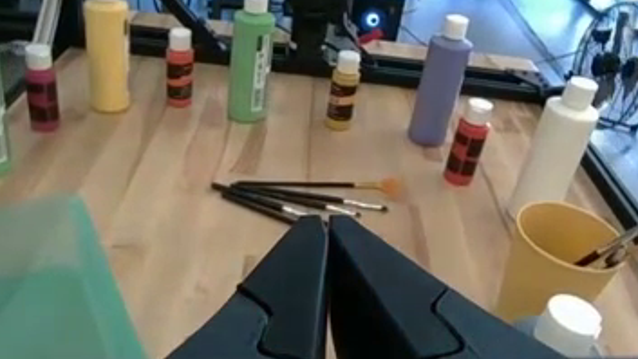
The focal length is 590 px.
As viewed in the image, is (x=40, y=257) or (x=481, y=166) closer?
(x=40, y=257)

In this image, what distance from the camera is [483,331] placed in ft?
0.217

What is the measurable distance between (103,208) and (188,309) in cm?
15.6

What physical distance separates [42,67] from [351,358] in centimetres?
63.4

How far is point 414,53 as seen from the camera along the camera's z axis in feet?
3.342

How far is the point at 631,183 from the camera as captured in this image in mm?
2450

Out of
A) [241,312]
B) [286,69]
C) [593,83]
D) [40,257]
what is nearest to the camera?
[241,312]

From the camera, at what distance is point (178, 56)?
71.4cm

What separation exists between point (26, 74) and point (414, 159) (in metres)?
0.462

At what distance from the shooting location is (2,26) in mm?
852

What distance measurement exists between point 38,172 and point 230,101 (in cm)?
24.6

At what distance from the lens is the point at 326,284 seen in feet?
0.262

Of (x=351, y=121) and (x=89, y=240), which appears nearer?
(x=89, y=240)

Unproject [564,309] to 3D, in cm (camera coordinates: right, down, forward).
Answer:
(12.5, 6.6, 31.0)

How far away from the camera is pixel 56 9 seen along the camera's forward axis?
2.627ft

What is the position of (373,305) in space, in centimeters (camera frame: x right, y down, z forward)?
(0.7, 1.6, 7.5)

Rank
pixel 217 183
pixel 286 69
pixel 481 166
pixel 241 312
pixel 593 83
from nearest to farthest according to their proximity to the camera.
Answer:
pixel 241 312 → pixel 593 83 → pixel 217 183 → pixel 481 166 → pixel 286 69

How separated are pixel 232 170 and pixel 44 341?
27.9cm

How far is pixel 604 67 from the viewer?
2.549 metres

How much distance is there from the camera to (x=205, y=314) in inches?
18.85

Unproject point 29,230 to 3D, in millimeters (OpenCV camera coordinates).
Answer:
(-239, 42, 472)

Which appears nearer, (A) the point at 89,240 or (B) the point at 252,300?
(B) the point at 252,300

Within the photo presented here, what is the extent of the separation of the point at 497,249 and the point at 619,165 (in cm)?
225.3
